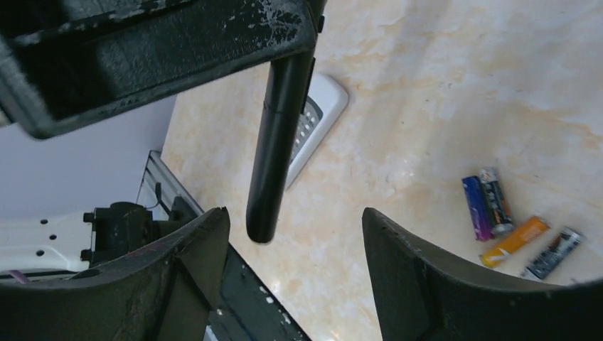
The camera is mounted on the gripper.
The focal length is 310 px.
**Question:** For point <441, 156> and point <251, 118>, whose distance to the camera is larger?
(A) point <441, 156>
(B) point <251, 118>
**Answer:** B

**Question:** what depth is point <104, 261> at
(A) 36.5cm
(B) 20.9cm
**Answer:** A

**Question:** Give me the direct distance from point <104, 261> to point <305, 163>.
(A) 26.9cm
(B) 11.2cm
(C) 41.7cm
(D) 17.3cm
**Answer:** A

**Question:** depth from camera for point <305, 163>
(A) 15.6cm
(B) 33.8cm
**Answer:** B

